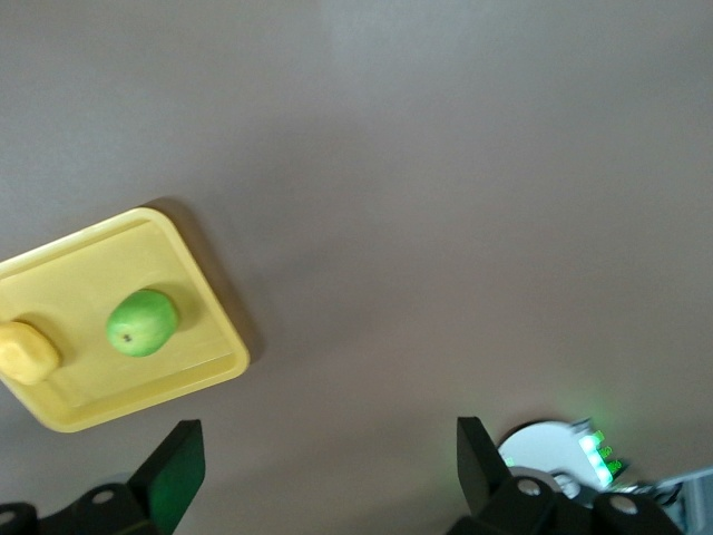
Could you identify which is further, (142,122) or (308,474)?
(308,474)

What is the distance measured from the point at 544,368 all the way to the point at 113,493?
0.664 meters

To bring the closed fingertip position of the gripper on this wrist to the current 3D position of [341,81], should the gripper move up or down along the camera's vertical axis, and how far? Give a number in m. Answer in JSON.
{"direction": "up", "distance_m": 0.269}

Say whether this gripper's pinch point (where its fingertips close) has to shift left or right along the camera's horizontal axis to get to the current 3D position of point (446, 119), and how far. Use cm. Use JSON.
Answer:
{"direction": "right", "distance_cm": 11.3}

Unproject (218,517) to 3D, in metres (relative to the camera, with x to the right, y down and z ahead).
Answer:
(-0.258, 0.457, 0.786)

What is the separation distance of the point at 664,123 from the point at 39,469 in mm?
1061

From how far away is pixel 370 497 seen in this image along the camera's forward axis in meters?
0.776

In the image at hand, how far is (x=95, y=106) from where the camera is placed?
483 mm

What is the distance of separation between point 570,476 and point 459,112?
0.529m

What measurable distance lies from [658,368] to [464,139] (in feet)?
1.613

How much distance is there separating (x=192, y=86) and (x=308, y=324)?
1.097 ft

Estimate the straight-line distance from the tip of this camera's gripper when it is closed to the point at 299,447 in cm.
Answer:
60.9

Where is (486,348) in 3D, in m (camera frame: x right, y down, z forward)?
(0.190, 0.118, 0.643)

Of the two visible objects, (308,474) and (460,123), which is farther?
(308,474)

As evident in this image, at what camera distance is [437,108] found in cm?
49.7

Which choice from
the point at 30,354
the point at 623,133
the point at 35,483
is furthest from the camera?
the point at 35,483

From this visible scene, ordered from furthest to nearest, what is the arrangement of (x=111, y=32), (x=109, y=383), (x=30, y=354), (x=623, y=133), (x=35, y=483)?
(x=35, y=483) → (x=109, y=383) → (x=30, y=354) → (x=623, y=133) → (x=111, y=32)

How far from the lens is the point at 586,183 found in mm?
540

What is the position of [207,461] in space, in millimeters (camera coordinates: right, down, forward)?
(-256, 327, 726)

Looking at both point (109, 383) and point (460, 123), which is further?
point (109, 383)

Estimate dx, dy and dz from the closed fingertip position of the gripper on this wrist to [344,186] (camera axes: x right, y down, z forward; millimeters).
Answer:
(-7, -161, 369)

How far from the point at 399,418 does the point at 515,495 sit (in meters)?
0.625

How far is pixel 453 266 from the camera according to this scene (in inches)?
22.99

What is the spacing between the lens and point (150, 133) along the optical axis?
497mm

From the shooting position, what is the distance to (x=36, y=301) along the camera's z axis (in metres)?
0.581

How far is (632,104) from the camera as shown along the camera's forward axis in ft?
1.646

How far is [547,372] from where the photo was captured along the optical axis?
66.7cm
